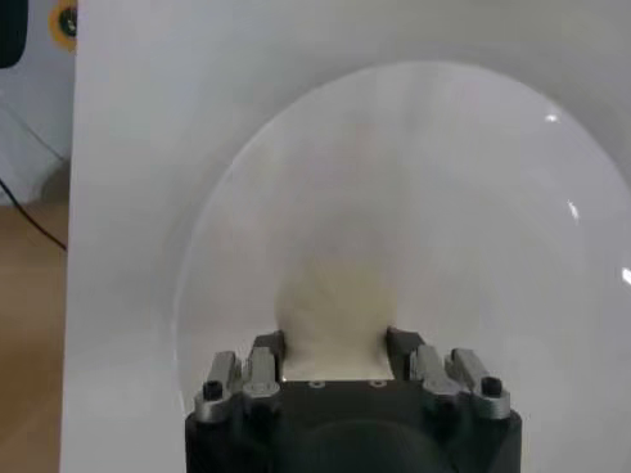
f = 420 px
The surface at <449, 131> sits 26 centimeters from the camera.
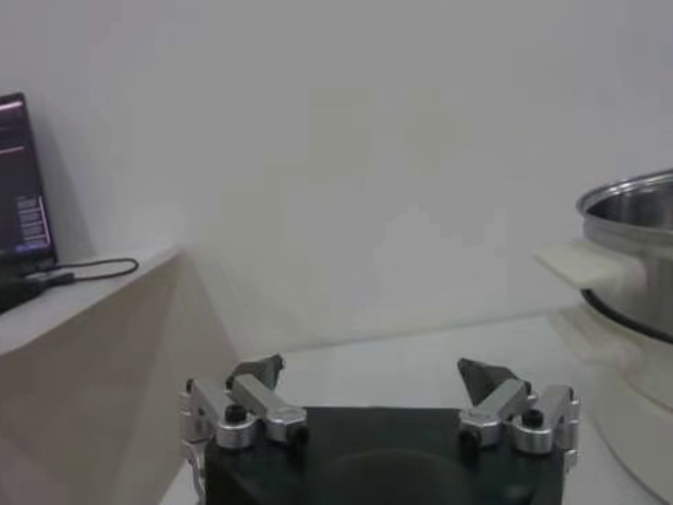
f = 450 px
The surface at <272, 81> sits 64 centimeters from the camera.
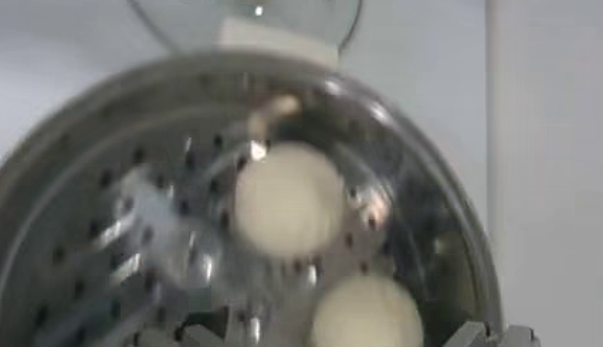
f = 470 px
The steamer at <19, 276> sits 26 centimeters from the camera.
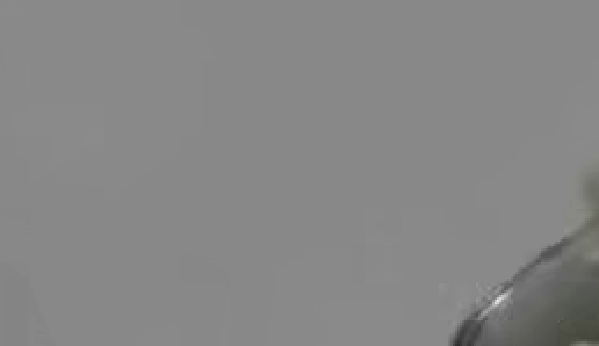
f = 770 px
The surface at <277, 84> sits 68 centimeters from the camera.
